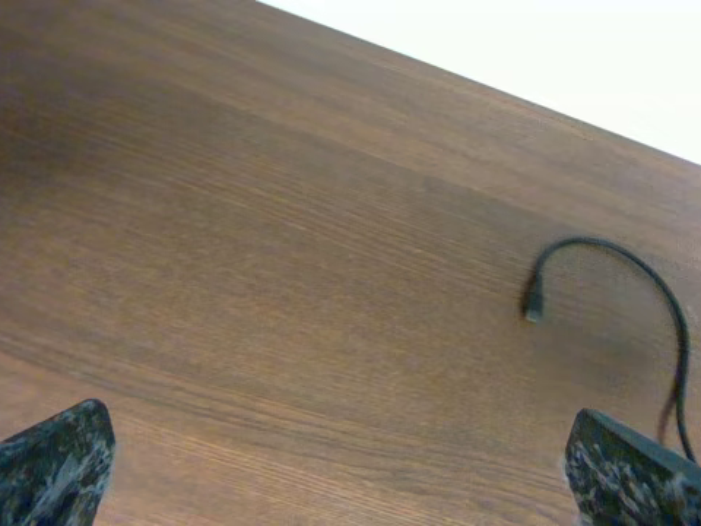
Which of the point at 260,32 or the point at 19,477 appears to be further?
the point at 260,32

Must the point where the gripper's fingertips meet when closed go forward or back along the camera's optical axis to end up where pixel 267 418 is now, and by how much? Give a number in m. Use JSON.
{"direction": "forward", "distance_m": 0.243}

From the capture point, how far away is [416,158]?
1.524 feet

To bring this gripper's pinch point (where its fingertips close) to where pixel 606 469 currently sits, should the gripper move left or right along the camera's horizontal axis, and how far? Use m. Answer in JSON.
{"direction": "right", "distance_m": 0.046}

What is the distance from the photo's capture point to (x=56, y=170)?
15.06 inches

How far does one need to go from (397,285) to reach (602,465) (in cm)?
31.9

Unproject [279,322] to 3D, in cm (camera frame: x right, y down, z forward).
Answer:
(-5.5, 4.6, 36.9)

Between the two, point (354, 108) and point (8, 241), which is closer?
point (8, 241)

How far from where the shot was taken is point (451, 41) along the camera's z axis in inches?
19.44

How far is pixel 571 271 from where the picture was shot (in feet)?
1.464

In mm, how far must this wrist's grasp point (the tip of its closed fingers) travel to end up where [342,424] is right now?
265

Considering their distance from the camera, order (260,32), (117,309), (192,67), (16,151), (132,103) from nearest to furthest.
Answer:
(117,309) → (16,151) → (132,103) → (192,67) → (260,32)

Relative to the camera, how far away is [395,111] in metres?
0.483

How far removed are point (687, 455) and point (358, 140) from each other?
0.396 metres

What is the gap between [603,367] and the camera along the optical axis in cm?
41.1

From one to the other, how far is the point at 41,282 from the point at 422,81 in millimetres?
405

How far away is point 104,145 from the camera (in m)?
0.401

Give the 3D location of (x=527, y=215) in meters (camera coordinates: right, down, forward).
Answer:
(0.173, -0.046, 0.463)

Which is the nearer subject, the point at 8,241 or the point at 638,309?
the point at 8,241

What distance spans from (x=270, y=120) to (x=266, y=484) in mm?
312

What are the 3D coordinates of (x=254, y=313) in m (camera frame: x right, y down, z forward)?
(-0.074, 0.039, 0.367)

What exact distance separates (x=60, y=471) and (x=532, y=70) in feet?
1.773

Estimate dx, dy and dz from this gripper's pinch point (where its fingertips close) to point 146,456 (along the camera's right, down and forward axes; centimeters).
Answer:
(-13.4, 9.4, 21.7)

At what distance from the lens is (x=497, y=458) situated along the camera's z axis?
1.179ft

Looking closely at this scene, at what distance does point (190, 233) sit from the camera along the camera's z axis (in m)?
0.384

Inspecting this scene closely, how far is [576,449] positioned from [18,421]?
1.122 ft

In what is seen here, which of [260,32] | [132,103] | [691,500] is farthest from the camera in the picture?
[260,32]
